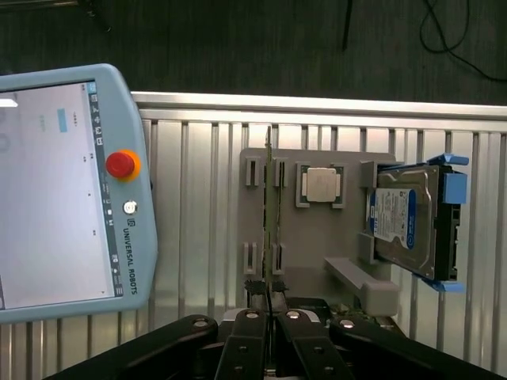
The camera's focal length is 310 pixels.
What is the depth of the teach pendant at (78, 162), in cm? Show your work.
Physical size: about 29.8 cm
Edges: (78, 66), (78, 314)
Apparent size = 314 - 66 = 248 px
Depth = focal length * physical size / apparent size = 310 * 29.8 / 248 = 37.2 cm
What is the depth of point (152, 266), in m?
0.371
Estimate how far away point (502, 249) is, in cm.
43.4
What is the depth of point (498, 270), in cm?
43.5
